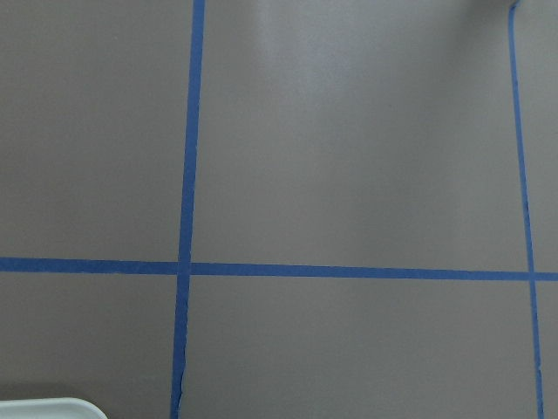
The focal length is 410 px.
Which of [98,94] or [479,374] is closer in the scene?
[98,94]

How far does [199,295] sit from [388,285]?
183 mm

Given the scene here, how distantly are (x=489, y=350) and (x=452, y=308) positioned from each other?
0.066 meters

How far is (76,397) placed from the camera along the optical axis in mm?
283

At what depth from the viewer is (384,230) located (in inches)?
15.79

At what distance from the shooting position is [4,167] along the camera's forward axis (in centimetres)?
28.6

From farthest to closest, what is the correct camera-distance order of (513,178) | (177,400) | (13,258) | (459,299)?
1. (513,178)
2. (459,299)
3. (177,400)
4. (13,258)

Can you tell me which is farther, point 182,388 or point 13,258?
point 182,388

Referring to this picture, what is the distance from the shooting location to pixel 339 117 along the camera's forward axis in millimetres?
399

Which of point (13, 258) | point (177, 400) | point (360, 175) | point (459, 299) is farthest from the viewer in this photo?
point (459, 299)

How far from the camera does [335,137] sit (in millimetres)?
393

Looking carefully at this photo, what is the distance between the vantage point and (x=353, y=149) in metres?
0.400

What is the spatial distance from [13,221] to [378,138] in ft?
1.070

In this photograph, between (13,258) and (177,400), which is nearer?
(13,258)

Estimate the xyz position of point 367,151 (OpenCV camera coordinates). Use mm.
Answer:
(88, -60, 406)

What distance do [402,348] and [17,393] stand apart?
31.7 cm

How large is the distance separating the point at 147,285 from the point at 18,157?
13.0 cm

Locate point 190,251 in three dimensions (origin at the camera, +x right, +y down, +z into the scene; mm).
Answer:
(-72, 32, 327)

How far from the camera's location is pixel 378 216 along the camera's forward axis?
1.314ft

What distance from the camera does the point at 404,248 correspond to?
0.407 m

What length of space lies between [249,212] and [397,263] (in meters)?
0.159

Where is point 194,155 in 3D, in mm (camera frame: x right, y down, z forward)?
(-71, -47, 339)

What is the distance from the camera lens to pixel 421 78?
17.59 inches
